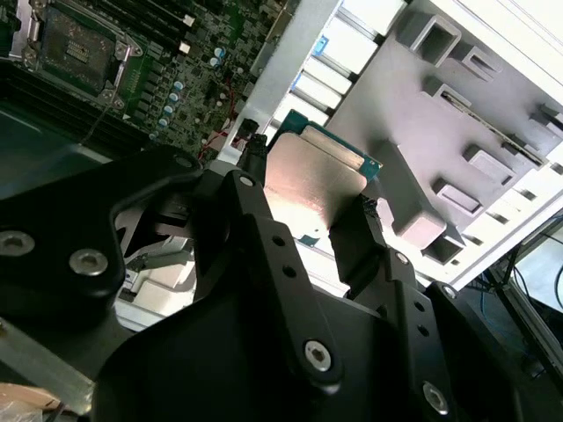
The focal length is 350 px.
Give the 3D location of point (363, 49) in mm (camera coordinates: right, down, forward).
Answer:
(78, -149, 323)

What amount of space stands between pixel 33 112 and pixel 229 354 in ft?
1.266

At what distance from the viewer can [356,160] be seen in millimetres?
142

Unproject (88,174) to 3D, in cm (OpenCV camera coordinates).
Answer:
(-4.6, -0.8, 8.3)

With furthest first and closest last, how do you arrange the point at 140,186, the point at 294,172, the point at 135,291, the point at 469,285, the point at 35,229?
the point at 469,285, the point at 135,291, the point at 294,172, the point at 140,186, the point at 35,229

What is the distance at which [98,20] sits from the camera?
296 mm

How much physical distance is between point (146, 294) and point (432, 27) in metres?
0.318

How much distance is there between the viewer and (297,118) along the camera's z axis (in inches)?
5.27

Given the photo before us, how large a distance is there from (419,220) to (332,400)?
0.691 feet

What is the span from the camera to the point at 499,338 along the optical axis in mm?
1795

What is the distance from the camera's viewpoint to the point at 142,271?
0.844 ft

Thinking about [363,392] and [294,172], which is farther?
[294,172]

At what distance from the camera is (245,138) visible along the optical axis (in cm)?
19.5

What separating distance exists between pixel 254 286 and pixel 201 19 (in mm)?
289

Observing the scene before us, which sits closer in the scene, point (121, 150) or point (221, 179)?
point (221, 179)

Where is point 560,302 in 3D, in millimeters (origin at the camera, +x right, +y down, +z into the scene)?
(1189, 397, 1461)

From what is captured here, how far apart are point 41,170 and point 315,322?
0.335 m

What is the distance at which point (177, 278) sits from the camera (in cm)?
26.0

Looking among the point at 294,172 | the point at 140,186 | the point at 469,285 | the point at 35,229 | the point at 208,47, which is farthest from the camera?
the point at 469,285

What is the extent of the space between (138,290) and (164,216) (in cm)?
18.9

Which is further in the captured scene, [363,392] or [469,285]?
[469,285]

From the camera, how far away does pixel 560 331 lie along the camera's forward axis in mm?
1668

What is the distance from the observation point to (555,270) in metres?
1.366
